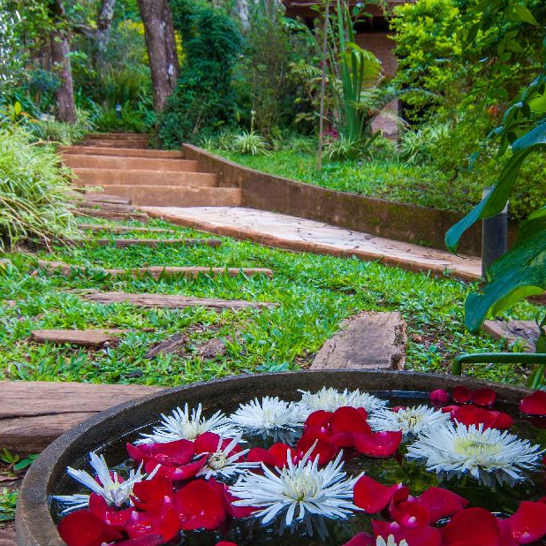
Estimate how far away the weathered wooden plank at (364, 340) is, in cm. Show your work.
Edge pixels: (313, 359), (405, 358)
True size ≈ 32.3 cm
Size in pixels = √((405 − 313)² + (359 − 358)²) = 92 px
Focal length ≈ 620 px
Depth = focal length × true size ÷ size in pixels = 620 × 32.3 ÷ 92 = 217.7 cm
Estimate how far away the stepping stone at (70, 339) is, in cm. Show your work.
Edge pixels: (31, 339), (120, 339)
True size ≈ 35.8 cm
Size in pixels = 120 − 31 = 89 px
Depth = focal length × true size ÷ size in pixels = 620 × 35.8 ÷ 89 = 249.4 cm
